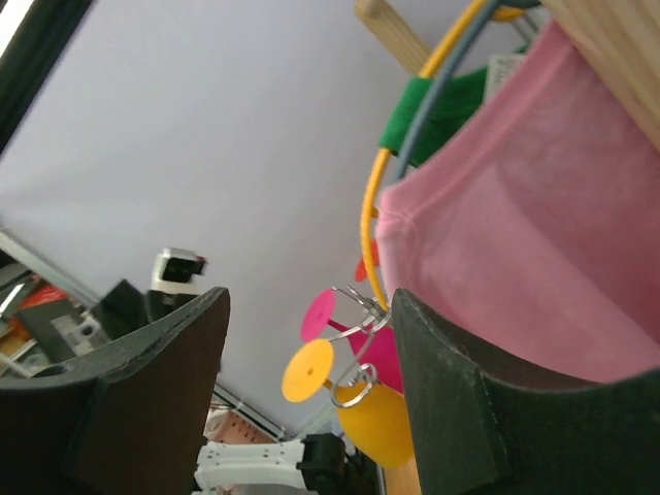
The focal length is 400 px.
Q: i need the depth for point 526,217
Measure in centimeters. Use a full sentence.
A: The depth at point 526,217 is 22.5 cm.
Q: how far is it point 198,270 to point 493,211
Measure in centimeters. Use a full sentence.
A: The 3D distance between point 198,270 and point 493,211 comes to 42.2 cm.
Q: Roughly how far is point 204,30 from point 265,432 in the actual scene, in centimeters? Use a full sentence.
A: distance from point 204,30 to point 265,432 is roughly 94.4 cm
